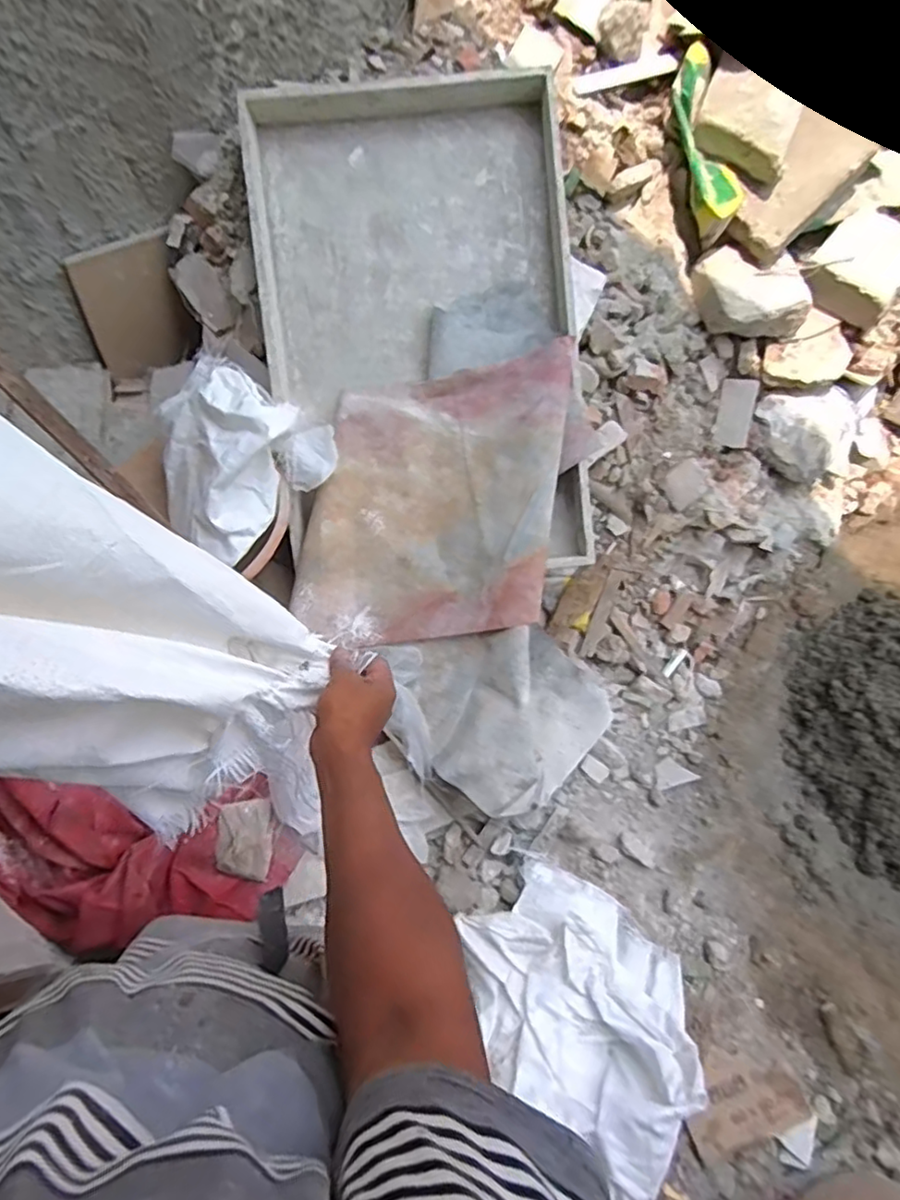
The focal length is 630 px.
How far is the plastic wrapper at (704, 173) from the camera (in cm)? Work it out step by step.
Endpoints: (682, 58), (724, 228)
Actual size ≈ 38.2 cm
Apparent size = √((724 - 682)² + (228 - 58)²) = 175 px
Depth = focal length × actual size / apparent size = 630 × 38.2 / 175 = 137.5 cm
